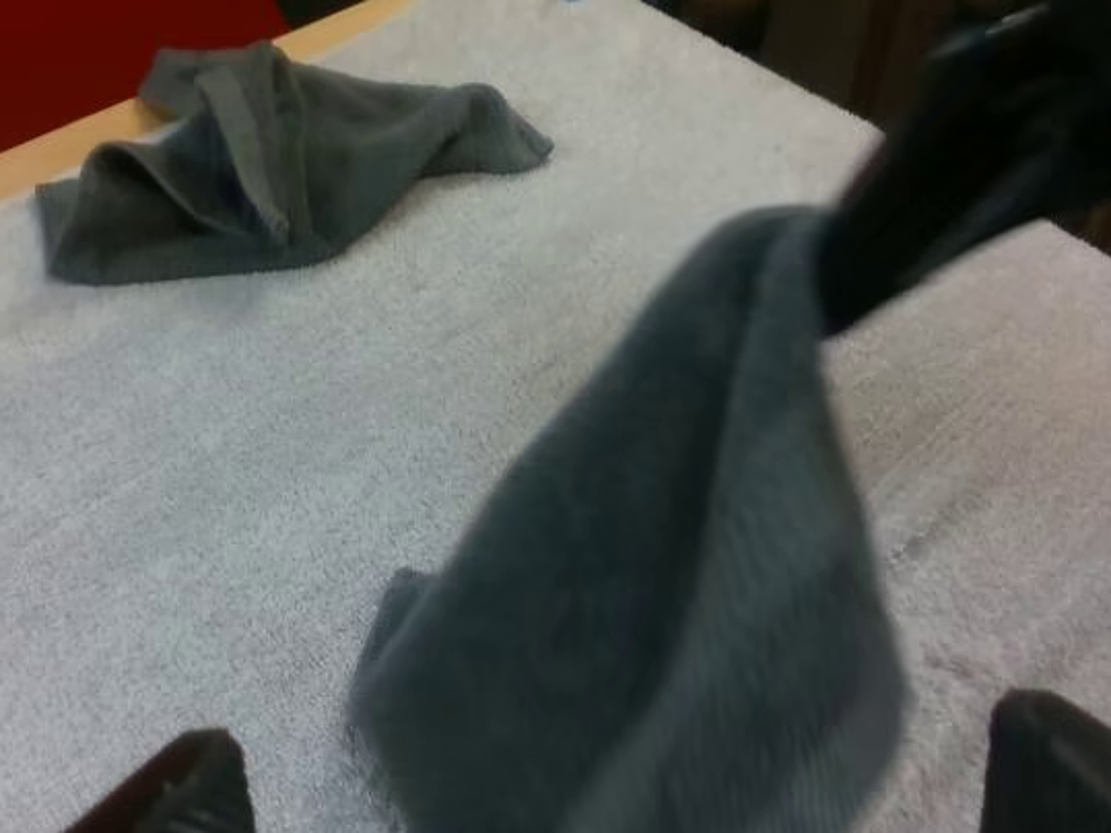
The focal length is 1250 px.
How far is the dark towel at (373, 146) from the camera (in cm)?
60.9
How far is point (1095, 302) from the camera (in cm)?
58.2
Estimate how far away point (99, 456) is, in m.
0.493
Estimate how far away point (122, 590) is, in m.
0.454
